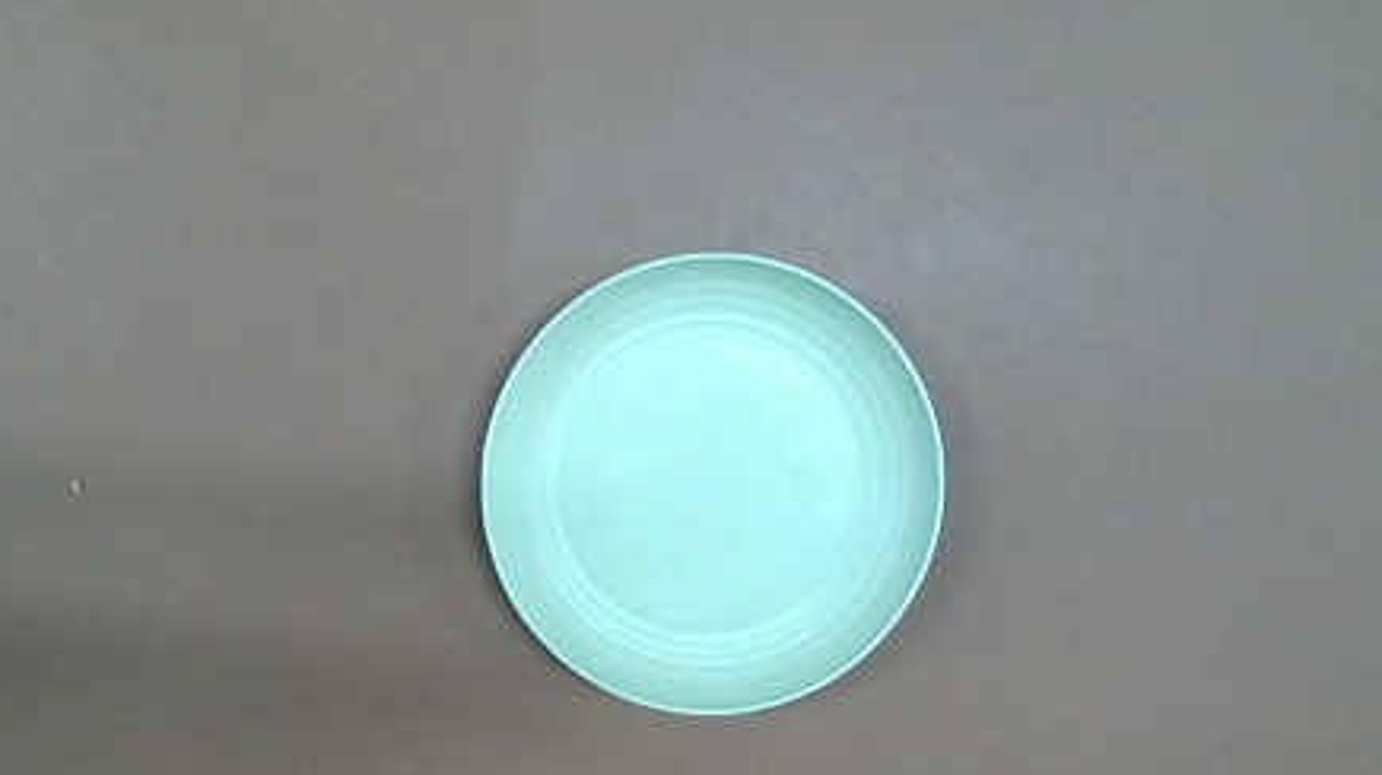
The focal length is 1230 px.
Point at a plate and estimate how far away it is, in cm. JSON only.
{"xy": [716, 455], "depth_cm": 60.8}
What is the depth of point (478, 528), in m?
0.619
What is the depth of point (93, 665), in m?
0.627
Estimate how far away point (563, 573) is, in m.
0.612
